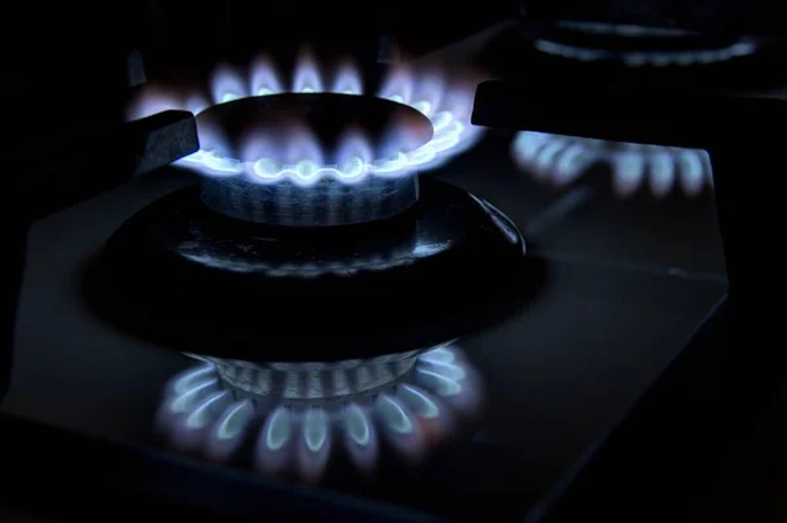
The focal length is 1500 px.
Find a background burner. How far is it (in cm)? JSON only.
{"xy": [642, 45], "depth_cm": 61.1}
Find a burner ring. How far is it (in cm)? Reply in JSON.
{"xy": [315, 279], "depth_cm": 37.5}
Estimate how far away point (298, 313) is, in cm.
36.9
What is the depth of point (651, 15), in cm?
60.7
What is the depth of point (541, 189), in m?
0.506
